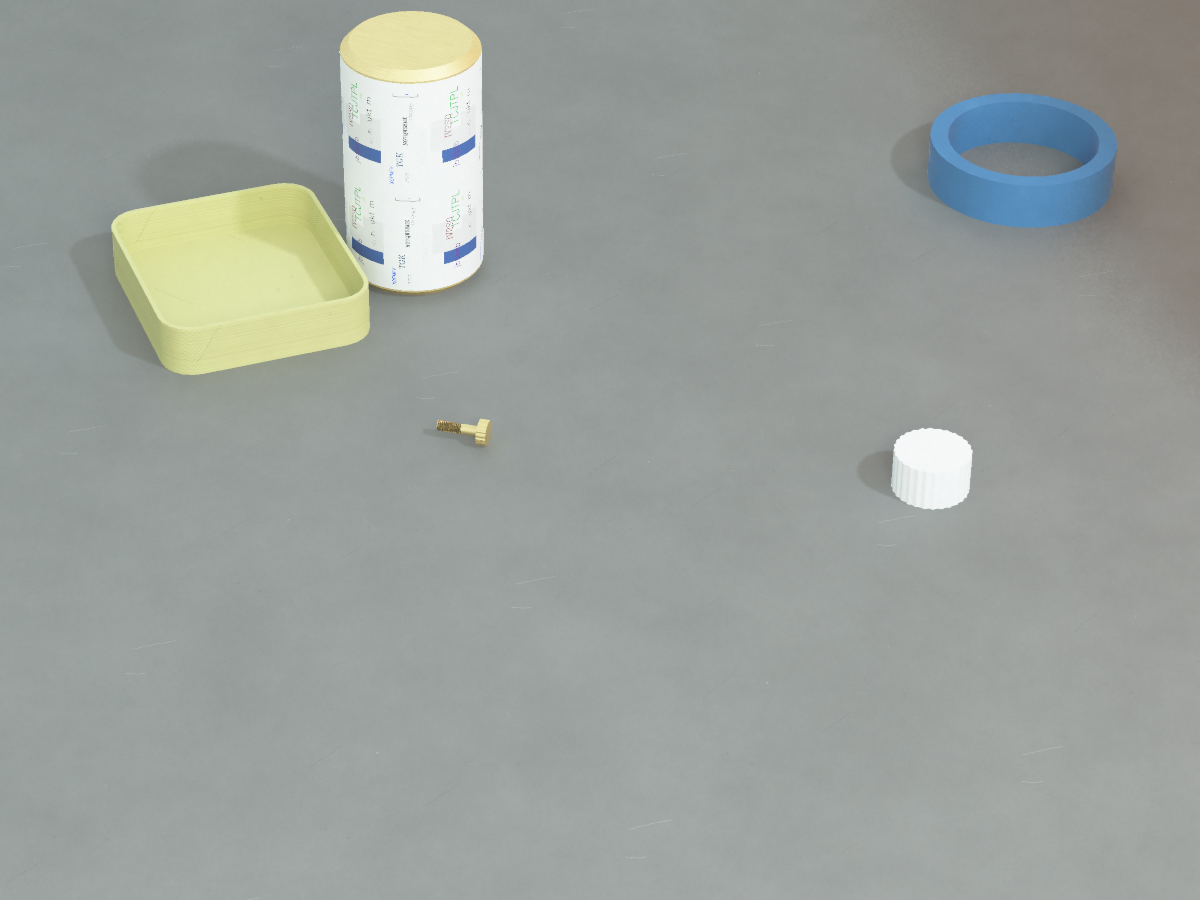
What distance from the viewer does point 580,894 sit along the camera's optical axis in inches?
52.08

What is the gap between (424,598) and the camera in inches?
58.02

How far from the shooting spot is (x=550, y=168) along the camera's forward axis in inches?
69.70

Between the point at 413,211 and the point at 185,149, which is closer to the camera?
the point at 413,211

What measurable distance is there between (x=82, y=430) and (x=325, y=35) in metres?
0.39

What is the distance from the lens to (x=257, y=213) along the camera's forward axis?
170.9 cm

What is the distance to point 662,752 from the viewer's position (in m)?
1.39

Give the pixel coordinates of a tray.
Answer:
(240, 278)

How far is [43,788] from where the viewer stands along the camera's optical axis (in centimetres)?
137.0

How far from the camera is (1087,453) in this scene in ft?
5.14

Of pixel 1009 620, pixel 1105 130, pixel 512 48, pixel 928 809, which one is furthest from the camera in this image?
pixel 512 48

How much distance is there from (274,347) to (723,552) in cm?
25.2

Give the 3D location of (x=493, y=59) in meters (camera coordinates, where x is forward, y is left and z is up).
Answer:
(1.864, 0.057, 0.209)

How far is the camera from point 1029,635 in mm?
1458

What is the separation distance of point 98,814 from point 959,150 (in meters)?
0.64

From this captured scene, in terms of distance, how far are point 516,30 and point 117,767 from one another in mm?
638

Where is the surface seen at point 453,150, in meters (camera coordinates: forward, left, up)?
(1.628, 0.068, 0.140)

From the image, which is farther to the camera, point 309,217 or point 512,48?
point 512,48
